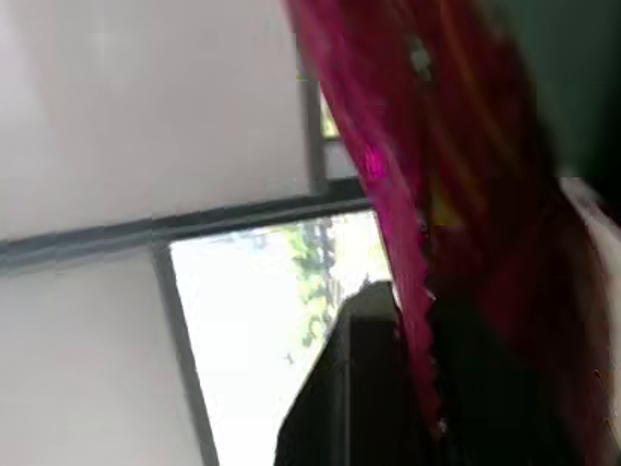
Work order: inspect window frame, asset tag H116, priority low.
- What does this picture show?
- A blurry, tilted view of a shiny magenta-red packet-like object held close to the camera, with a dark shape below it and a bright window and pale panels behind.
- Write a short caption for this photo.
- A glossy pinkish-red wrapper up close in front of a sunlit window.
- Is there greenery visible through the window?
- Yes, some green foliage can be seen outside.
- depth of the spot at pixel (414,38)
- 9.6 centimeters
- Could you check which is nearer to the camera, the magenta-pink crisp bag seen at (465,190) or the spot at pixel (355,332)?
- the spot at pixel (355,332)
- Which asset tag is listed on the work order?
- H116
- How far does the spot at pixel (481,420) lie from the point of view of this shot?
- 6.1 centimeters
